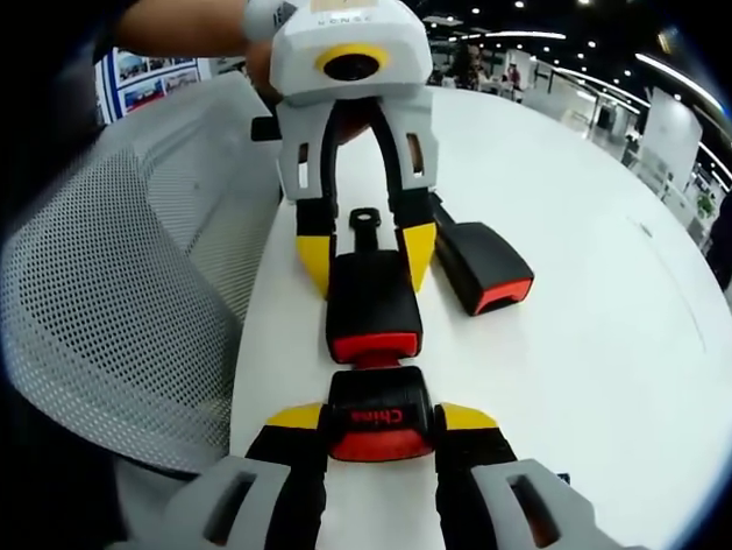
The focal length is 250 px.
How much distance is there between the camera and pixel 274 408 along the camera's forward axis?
12.6 cm

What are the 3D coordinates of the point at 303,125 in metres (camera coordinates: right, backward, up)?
(-0.038, -0.125, 0.090)

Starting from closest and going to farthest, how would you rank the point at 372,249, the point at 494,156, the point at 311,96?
the point at 311,96 < the point at 372,249 < the point at 494,156

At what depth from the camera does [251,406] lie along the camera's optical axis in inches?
4.98

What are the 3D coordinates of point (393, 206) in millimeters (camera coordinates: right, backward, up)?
(18, -155, 44)

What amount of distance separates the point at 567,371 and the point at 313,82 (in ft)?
0.779

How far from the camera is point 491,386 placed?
125 mm

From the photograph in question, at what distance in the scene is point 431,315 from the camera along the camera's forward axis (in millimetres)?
163

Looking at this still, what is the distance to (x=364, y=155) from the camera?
35.8 centimetres

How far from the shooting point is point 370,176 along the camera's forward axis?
0.995 ft

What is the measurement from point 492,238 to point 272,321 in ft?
0.576

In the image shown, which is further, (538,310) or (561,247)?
(561,247)

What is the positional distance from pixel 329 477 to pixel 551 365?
0.517ft

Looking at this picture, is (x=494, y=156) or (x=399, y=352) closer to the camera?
(x=399, y=352)

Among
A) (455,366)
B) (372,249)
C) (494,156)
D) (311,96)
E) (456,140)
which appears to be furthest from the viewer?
(456,140)

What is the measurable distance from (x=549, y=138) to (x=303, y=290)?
33.15 inches

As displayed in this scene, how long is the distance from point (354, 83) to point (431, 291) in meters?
0.146

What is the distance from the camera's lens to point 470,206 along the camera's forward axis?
248mm

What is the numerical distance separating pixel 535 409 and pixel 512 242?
0.155m

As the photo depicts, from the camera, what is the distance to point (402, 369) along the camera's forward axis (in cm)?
11.6

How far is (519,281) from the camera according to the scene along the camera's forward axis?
5.54 inches

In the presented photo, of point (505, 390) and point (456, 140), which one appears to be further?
point (456, 140)

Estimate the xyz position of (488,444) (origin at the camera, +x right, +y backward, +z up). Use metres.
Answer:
(0.041, -0.061, -0.057)
